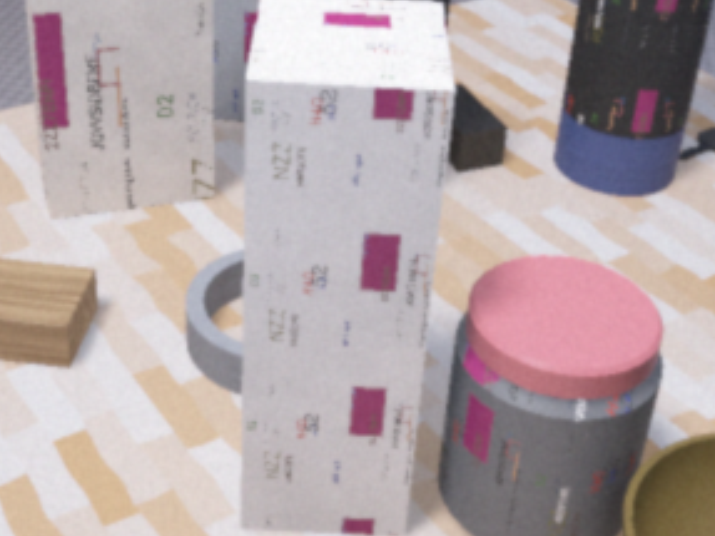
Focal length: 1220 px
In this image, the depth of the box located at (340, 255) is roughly 42.7 centimeters.
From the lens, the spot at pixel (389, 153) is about 40.3 centimeters away.
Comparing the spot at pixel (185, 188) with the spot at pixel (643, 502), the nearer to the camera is the spot at pixel (643, 502).
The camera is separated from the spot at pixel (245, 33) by 74.8 centimeters.
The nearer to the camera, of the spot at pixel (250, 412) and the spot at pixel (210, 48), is the spot at pixel (250, 412).
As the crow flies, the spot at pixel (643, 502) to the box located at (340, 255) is 16.4 centimeters.
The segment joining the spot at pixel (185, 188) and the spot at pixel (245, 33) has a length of 11.6 centimeters.
